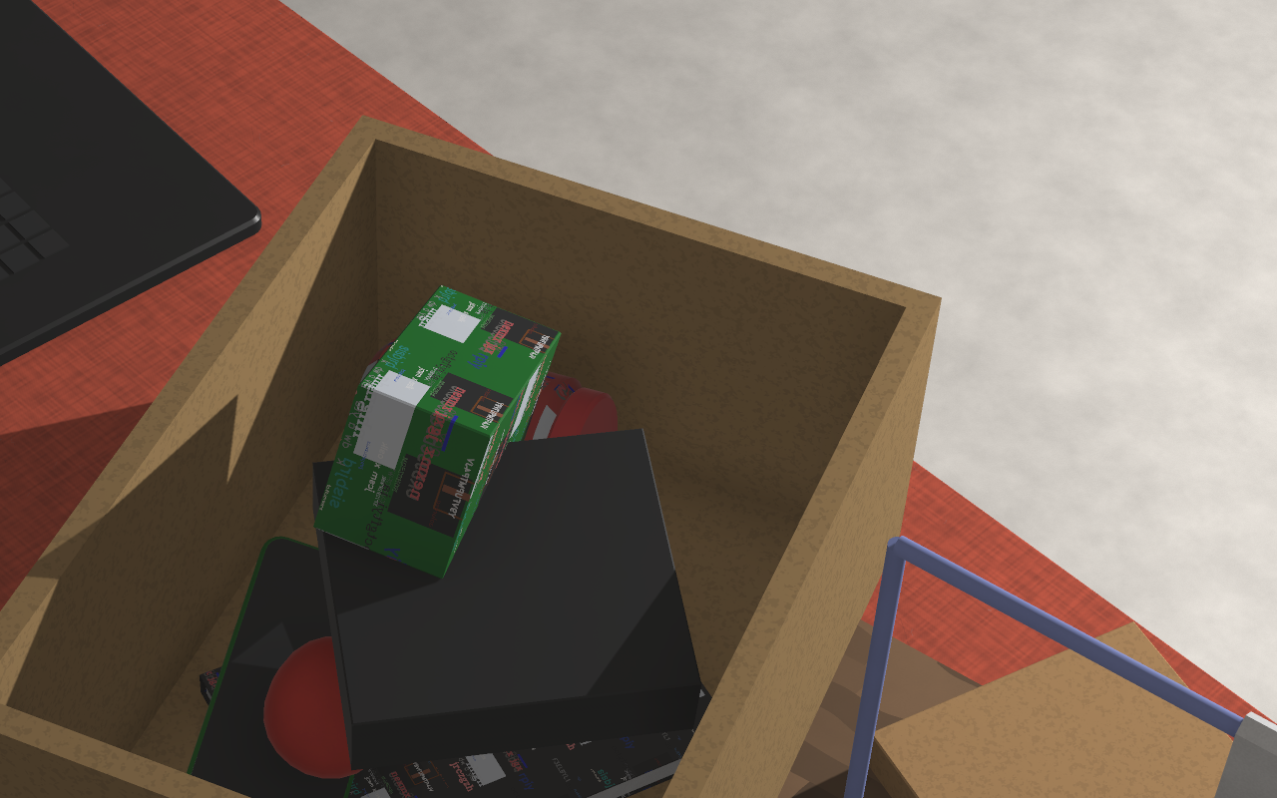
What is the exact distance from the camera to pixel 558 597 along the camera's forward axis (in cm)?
130.2

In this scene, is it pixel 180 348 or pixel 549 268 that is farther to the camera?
pixel 180 348

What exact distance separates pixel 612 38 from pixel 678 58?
0.224 ft

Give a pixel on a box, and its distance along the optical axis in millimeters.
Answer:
[434, 429], 1276 millimeters

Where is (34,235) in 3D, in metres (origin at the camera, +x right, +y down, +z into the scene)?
(-0.328, -0.089, 1.624)

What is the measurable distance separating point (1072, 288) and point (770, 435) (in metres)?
1.19

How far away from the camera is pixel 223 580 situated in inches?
57.07

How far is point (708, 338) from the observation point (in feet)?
4.79

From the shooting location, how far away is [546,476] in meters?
1.34

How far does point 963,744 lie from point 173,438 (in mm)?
394

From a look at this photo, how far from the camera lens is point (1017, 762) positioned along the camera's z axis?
1398mm

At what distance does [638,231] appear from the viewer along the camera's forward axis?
4.691 feet

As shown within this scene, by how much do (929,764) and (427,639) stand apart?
26.1 centimetres

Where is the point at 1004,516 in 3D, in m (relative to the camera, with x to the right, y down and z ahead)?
(0.299, 0.096, 2.447)

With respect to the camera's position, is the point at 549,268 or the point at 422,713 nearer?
the point at 422,713

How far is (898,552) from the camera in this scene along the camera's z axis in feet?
3.27

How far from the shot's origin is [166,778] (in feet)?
3.90
